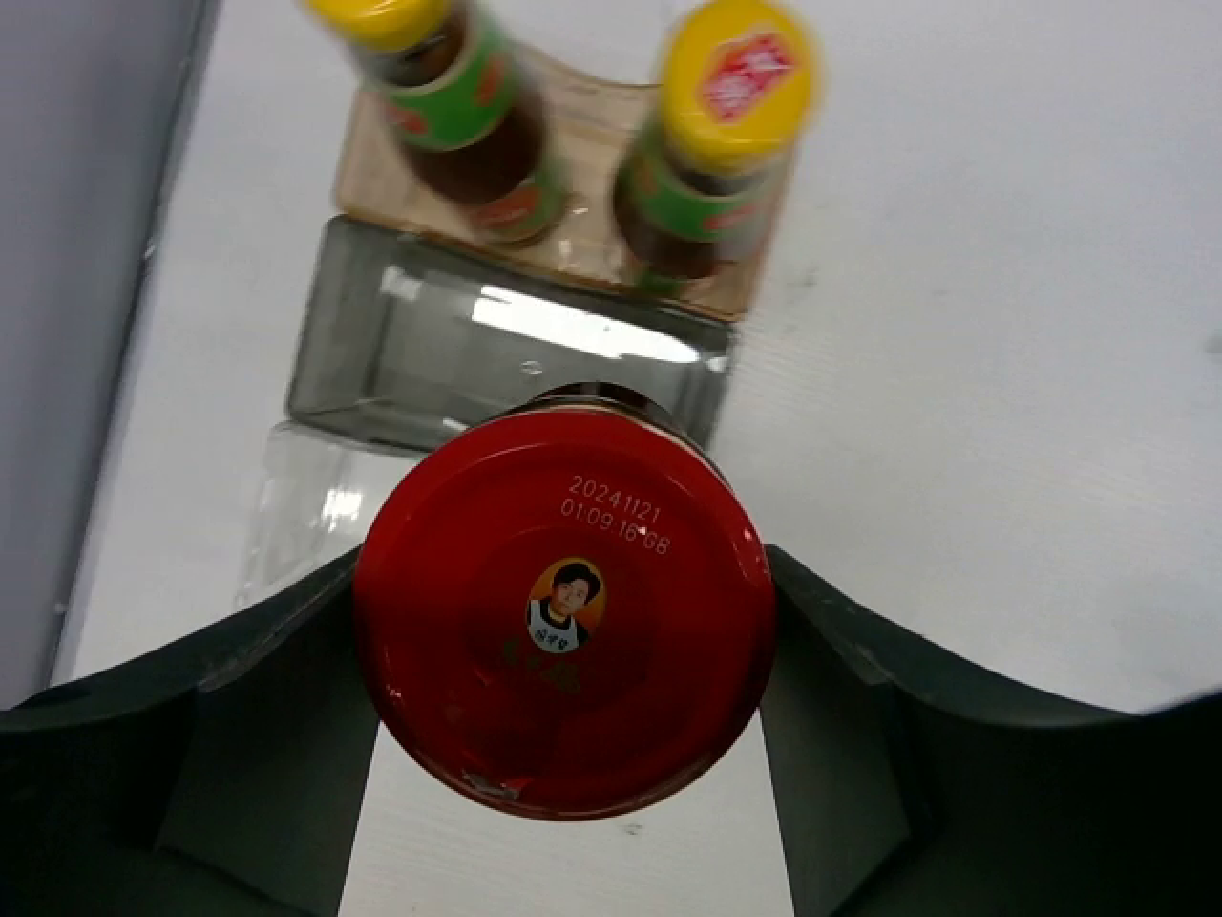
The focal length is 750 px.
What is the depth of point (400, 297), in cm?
34.6
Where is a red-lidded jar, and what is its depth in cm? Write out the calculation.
Position in the image: (566, 629)
Edge pixels: (471, 430), (656, 801)
Apparent size = √((656 - 471)² + (801 - 430)²) = 415 px
Actual size ≈ 6.4 cm
Depth = focal length × actual size / apparent size = 750 × 6.4 / 415 = 11.6 cm
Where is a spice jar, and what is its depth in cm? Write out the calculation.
Position in the image: (464, 113)
Edge pixels: (396, 135), (518, 60)
Apparent size = √((518 - 396)² + (135 - 60)²) = 143 px
Actual size ≈ 4.2 cm
Depth = focal length × actual size / apparent size = 750 × 4.2 / 143 = 22.0 cm
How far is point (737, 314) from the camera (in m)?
0.28
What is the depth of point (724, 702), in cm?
11.3
